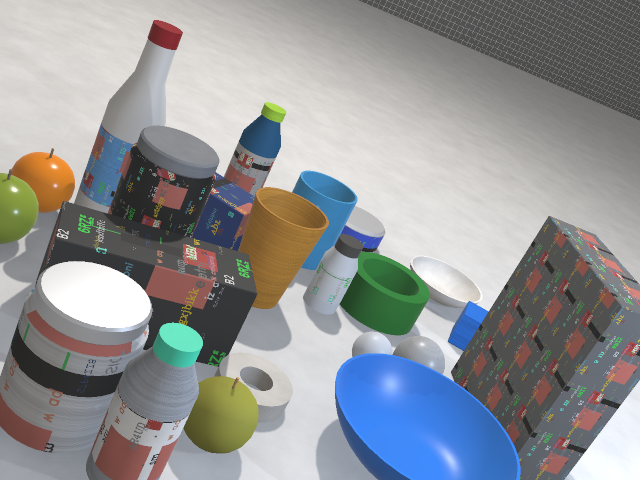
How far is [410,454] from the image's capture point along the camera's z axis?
2.348ft

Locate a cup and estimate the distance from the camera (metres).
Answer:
[279,240], 0.786 metres

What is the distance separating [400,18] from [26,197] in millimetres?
3339

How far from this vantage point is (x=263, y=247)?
795 millimetres

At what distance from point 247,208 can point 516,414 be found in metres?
0.358

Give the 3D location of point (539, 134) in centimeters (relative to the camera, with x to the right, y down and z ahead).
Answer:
(74.1, -35.6, 260.3)

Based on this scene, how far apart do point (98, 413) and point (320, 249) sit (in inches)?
18.16

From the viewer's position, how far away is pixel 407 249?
3.841ft

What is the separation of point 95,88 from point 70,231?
617 millimetres

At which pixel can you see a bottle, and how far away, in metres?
[129, 117], 0.757 metres

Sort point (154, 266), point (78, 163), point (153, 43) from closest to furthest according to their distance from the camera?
point (154, 266), point (153, 43), point (78, 163)

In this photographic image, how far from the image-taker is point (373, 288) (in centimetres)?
88.8

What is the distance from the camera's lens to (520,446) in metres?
0.717

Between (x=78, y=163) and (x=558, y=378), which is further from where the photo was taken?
(x=78, y=163)

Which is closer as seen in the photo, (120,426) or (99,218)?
(120,426)

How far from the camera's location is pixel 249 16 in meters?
2.207

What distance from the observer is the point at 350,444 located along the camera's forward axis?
65.1 cm

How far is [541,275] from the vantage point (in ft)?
2.571

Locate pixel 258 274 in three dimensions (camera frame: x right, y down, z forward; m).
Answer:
(-0.065, 0.036, 0.810)
